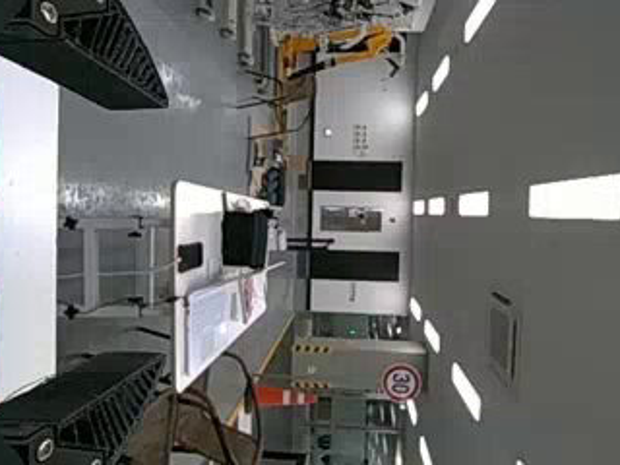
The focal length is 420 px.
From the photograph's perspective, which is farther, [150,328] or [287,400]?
[287,400]

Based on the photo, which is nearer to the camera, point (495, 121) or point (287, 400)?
point (495, 121)

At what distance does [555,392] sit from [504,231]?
1.604 m

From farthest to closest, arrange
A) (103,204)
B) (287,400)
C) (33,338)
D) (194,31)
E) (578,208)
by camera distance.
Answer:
(287,400) → (194,31) → (578,208) → (103,204) → (33,338)

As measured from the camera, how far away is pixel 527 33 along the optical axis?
12.015 feet

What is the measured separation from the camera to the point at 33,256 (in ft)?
1.855

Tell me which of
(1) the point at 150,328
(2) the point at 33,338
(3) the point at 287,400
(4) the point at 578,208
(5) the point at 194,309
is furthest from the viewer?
(3) the point at 287,400

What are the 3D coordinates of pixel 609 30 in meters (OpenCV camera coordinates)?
(1.862, -1.263, 2.519)

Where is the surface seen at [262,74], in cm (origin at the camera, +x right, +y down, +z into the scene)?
(-53.9, -181.2, 479.9)

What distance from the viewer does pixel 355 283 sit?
30.351ft

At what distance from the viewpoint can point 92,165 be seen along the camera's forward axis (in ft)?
6.704

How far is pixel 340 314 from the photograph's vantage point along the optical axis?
30.591 ft

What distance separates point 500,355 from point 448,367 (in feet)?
7.122

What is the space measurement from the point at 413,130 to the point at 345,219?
2.441 meters

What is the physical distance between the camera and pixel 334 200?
9.183m

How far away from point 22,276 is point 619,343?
9.587ft

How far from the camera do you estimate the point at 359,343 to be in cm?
800.3

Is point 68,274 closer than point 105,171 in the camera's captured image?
Yes

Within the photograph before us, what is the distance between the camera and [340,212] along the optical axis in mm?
9204

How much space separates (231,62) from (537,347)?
12.609 feet

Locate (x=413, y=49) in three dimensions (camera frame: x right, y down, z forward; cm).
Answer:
(226.6, -400.2, 902.1)

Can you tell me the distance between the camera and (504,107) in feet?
13.773

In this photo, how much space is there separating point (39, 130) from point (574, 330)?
10.804 feet
